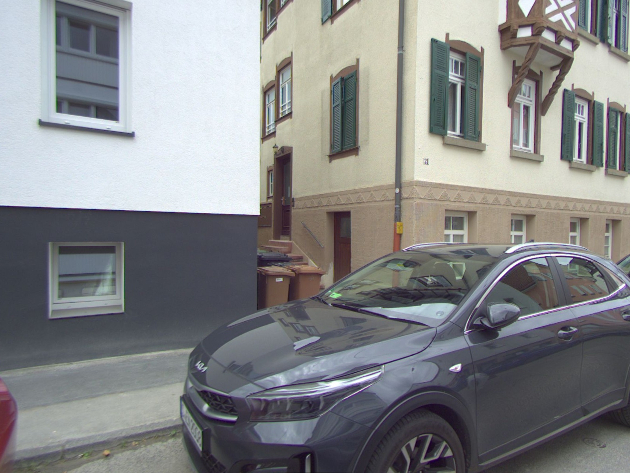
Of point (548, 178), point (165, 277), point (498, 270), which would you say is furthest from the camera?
point (548, 178)

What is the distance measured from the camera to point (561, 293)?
2.80 meters

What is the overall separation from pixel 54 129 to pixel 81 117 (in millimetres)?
356

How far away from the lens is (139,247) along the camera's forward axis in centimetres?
449

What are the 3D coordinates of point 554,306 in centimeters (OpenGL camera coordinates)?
(170, -47, -275)

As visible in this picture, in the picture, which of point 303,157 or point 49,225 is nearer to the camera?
point 49,225

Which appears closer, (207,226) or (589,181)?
(207,226)

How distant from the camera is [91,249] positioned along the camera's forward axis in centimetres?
495

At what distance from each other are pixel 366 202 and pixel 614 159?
8.49m

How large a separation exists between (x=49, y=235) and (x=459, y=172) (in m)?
6.77

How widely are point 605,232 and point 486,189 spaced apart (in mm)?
6064

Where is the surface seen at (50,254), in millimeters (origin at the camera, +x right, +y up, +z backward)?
(-3060, -203, -4495)

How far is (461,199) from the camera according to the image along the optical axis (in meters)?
7.68

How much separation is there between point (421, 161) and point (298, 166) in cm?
430

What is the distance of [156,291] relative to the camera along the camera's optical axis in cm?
464

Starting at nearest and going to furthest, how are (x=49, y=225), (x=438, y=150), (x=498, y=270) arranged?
(x=498, y=270) < (x=49, y=225) < (x=438, y=150)

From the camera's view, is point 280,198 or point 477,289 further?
point 280,198

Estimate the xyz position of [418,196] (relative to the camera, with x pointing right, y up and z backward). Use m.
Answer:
(1.88, 0.70, -7.03)

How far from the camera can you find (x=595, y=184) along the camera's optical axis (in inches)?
417

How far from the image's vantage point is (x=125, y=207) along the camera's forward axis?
14.5 feet

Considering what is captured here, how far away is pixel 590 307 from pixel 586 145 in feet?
31.0

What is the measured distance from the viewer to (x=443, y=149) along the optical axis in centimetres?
738

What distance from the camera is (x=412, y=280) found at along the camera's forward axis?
13.1 ft
